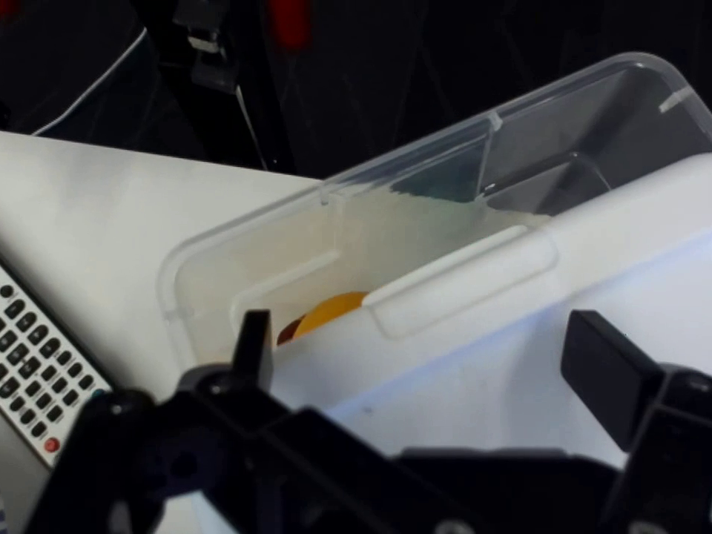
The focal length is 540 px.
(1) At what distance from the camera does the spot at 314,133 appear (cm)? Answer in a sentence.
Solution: The spot at 314,133 appears at a camera distance of 103.0 centimetres.
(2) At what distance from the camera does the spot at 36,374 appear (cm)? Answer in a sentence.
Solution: The spot at 36,374 appears at a camera distance of 25.8 centimetres.
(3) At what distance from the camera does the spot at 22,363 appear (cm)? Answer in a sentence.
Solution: The spot at 22,363 appears at a camera distance of 26.0 centimetres.
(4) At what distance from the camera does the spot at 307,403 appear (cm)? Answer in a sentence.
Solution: The spot at 307,403 appears at a camera distance of 16.7 centimetres.
